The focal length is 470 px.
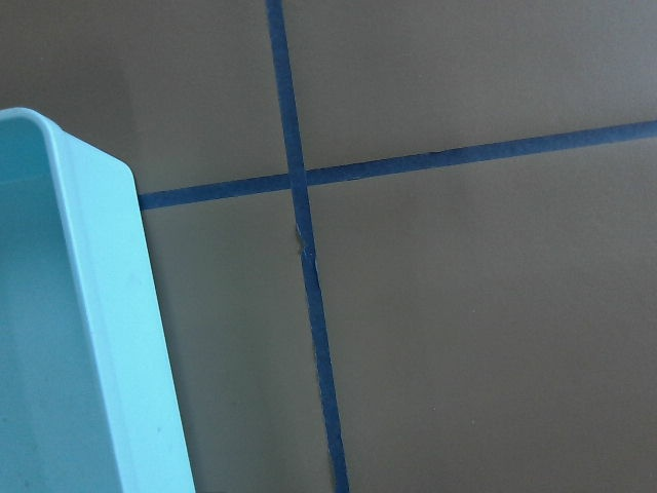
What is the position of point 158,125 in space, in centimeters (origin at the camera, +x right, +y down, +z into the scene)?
(-10.9, -7.6, 30.3)

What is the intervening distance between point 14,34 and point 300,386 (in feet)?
0.953

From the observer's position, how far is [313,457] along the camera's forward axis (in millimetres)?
314

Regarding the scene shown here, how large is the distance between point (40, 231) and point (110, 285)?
10.9cm

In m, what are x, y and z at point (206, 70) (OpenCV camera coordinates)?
(-0.078, -0.111, 0.301)

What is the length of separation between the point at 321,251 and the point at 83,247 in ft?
0.468

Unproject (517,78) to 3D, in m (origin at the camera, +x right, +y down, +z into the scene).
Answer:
(0.119, -0.105, 0.301)

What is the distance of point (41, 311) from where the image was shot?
305 mm

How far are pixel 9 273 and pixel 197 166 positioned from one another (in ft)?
0.457

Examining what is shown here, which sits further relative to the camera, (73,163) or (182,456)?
(182,456)

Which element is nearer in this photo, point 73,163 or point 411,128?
point 73,163

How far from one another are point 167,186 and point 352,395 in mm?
181

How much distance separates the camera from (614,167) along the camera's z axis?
30.4 cm

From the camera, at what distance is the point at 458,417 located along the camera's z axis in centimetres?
31.3

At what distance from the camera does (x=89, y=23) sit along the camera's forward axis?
29.9 centimetres

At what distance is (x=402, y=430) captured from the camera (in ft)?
1.027

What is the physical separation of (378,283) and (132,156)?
0.582ft

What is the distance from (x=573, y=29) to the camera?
299 mm

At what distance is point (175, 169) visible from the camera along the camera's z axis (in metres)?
0.304

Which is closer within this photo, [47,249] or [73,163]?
[73,163]

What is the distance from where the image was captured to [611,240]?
0.306 m
